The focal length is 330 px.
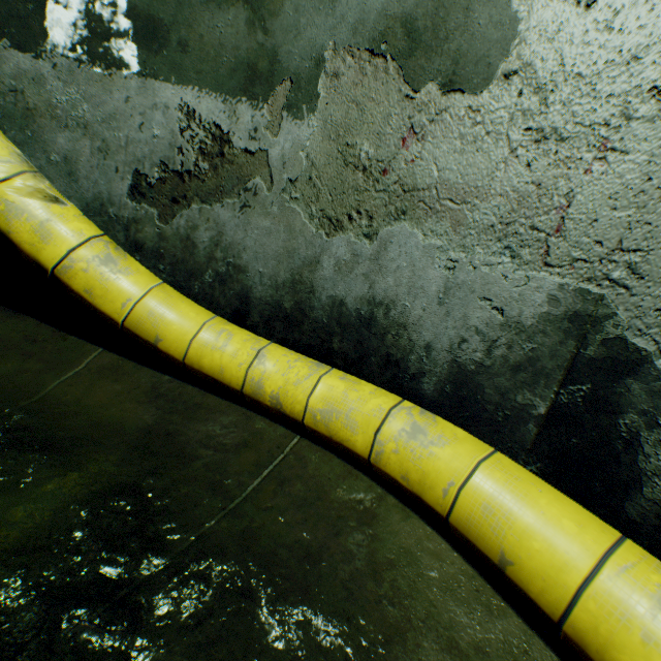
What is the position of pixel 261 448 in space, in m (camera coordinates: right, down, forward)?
(-0.42, 0.72, 2.00)

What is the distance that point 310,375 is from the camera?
1.98 metres

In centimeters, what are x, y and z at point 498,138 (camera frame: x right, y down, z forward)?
(83, -95, 164)

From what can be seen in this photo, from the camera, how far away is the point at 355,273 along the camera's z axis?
85.0 inches

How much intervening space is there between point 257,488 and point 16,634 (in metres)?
0.97

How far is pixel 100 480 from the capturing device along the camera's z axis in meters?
1.68

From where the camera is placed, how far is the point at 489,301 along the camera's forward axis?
1.71 m

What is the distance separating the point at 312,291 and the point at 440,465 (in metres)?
1.36

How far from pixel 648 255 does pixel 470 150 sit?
93 centimetres

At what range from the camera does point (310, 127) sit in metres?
2.16

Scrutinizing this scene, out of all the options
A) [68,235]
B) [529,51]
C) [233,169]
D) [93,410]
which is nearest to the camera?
[529,51]

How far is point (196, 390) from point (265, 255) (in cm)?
108

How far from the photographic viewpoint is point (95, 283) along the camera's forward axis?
201 centimetres

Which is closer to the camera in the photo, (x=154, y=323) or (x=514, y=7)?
(x=514, y=7)

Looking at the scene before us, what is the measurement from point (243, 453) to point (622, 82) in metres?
2.50

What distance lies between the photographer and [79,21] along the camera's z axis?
2201 mm

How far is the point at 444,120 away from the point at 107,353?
269 cm

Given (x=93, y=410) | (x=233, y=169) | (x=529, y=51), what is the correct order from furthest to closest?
(x=233, y=169), (x=93, y=410), (x=529, y=51)

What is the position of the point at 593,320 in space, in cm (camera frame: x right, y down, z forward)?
(111, -4, 140)

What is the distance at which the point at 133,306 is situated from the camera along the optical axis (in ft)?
6.79

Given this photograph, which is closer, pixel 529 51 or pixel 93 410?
pixel 529 51

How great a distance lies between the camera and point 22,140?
94.1 inches

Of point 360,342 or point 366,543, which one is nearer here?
point 366,543
